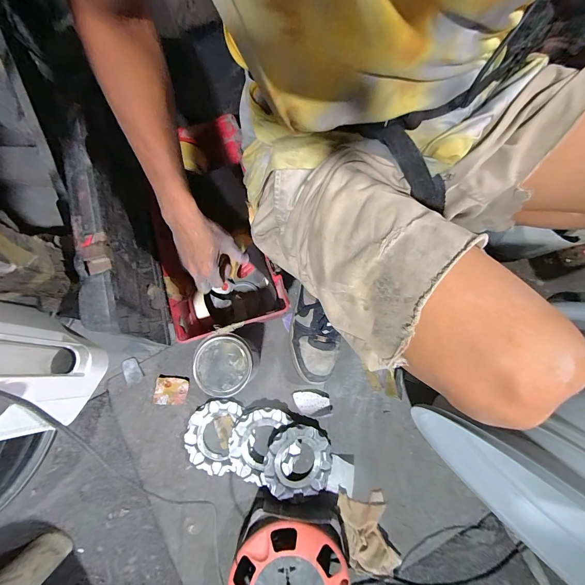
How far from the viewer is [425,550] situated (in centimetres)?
55.3

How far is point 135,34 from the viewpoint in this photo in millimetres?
301

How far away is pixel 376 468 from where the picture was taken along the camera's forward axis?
0.588 metres

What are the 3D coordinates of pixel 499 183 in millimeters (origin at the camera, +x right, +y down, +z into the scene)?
(270, -142, 380)

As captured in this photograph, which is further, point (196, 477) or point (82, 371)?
point (196, 477)

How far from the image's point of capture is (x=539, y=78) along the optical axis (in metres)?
0.348

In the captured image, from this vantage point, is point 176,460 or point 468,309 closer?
point 468,309

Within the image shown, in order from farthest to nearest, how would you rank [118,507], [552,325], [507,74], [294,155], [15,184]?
[15,184] → [118,507] → [507,74] → [294,155] → [552,325]

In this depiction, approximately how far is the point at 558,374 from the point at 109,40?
1.578 ft

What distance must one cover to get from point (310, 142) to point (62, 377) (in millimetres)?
340

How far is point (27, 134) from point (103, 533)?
2.800ft

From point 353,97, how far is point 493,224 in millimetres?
335

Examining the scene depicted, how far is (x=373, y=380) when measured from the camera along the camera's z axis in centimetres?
61.2

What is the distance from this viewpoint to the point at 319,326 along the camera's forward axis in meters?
0.571

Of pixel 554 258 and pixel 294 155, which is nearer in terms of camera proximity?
pixel 294 155

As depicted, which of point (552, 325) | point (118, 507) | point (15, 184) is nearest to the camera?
point (552, 325)

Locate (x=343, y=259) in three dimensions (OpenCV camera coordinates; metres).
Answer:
(0.049, -0.032, 0.277)

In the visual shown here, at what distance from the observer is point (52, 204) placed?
68.0 cm

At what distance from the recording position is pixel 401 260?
0.248 metres

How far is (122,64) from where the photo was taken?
1.003 feet

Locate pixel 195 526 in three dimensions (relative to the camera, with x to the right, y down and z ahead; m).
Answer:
(-0.184, 0.441, 0.550)

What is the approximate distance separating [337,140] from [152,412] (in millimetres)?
599

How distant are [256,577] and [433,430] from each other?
0.394 meters
